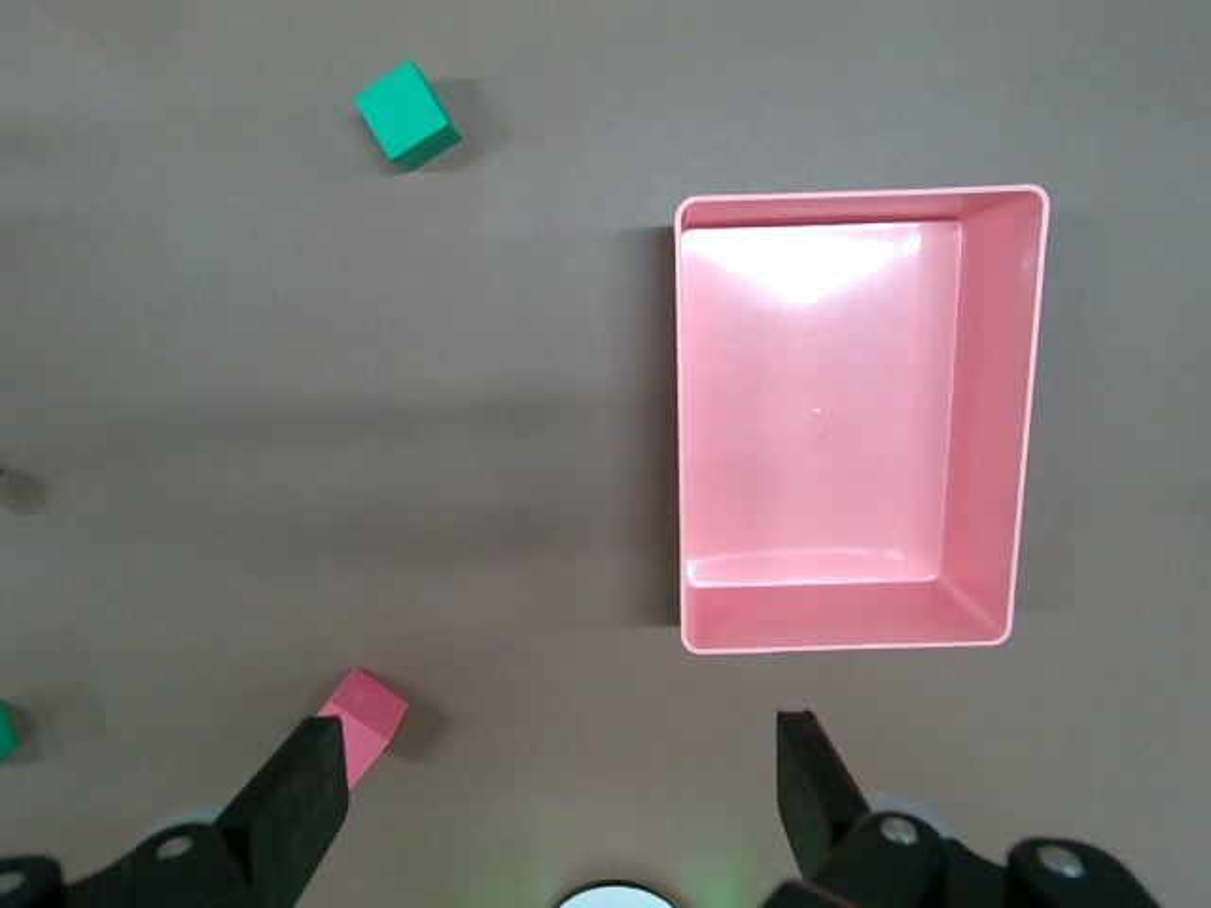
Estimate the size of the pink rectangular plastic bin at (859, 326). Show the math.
Real span ≈ 32.7 cm
Opposite edges: (861, 194), (867, 646)
Span in the image = √((867 − 861)² + (646 − 194)²) = 452 px
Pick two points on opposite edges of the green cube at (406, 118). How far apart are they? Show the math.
Real span ≈ 5.1 cm
Opposite edges: (375, 137), (438, 99)
Span in the image = √((438 − 375)² + (137 − 99)²) = 74 px
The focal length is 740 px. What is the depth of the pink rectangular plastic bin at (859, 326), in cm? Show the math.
Distance = focal length × real span ÷ span in the image = 740 × 32.7 ÷ 452 = 53.5 cm
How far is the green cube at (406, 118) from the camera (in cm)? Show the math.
Distance = focal length × real span ÷ span in the image = 740 × 5.1 ÷ 74 = 51.0 cm
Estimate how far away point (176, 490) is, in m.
0.623
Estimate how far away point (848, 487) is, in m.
0.609
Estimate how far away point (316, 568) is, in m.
0.636
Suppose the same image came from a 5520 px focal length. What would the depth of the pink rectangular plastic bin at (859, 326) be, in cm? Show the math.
Distance = focal length × real span ÷ span in the image = 5520 × 32.7 ÷ 452 = 399.3 cm
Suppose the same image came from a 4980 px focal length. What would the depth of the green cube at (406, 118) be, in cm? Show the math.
Distance = focal length × real span ÷ span in the image = 4980 × 5.1 ÷ 74 = 343.2 cm
